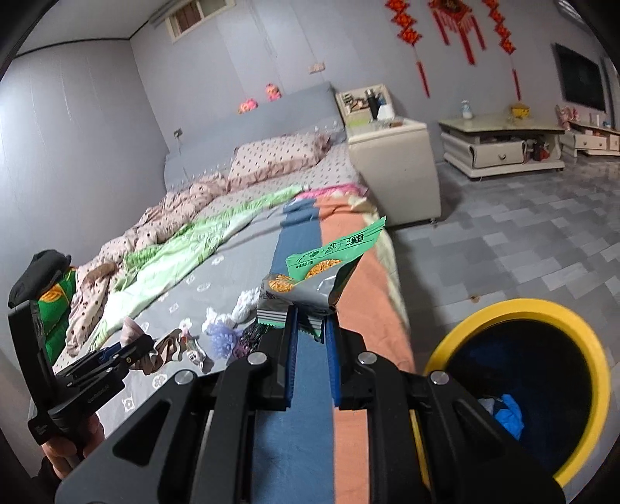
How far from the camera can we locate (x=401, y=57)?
1568 mm

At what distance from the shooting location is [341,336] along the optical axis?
0.301ft

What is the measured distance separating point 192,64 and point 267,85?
98.9 cm

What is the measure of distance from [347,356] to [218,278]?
614 millimetres

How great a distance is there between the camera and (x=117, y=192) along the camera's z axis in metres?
1.657

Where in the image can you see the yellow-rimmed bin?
[515,310]

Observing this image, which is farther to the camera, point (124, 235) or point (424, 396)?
point (124, 235)

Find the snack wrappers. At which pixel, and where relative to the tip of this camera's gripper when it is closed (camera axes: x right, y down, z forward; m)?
[310, 287], offset (-0.002, -0.020, -0.019)

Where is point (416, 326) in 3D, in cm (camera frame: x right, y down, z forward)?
(41.4, 29.2, 84.1)

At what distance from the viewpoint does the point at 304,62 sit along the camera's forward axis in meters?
1.743

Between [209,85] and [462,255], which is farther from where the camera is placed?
[209,85]

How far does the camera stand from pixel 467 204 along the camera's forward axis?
1.364m

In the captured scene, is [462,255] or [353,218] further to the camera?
[462,255]

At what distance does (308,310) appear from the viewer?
11.2 cm

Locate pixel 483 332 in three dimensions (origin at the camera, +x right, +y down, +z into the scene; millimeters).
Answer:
(222, 104, 235)

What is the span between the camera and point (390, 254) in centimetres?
48.6

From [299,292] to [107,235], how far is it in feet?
7.447

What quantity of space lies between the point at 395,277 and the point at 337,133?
1.681 m

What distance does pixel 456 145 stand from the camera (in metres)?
1.671
